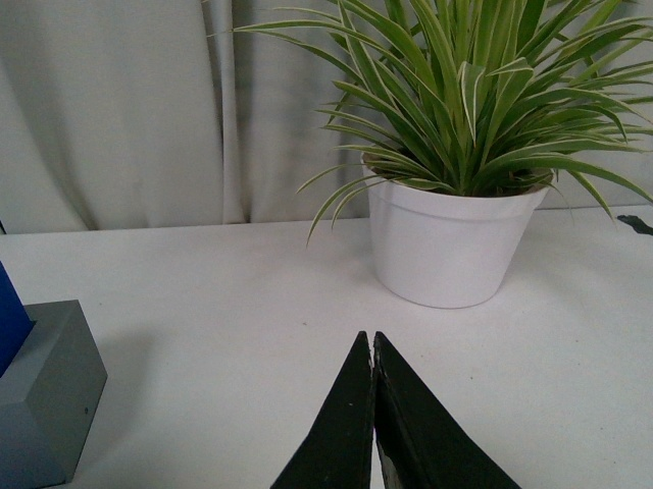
- What's the spatial distance between the white pot at pixel (443, 249) and the green striped plant at pixel (491, 91)? Reply in plain English.
- Straight-line distance, the white pot at pixel (443, 249) to the green striped plant at pixel (491, 91): 0.136 m.
- Nearer to camera: the white pot, or the green striped plant? Answer in a sentence.
- In the comparison between the white pot and the green striped plant, the closer to the camera is the green striped plant.
- Measure the width of the white pot from the image. Answer in a sentence.
- Side to side, the width of the white pot is about 0.138 m.
